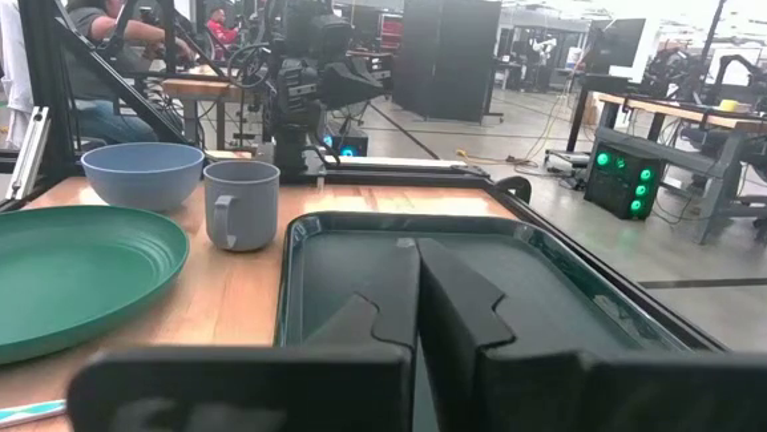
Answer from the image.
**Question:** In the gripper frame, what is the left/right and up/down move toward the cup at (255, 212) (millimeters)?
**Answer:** left by 143 millimeters, then down by 137 millimeters

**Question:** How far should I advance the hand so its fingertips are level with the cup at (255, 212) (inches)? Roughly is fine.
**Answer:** 14 inches

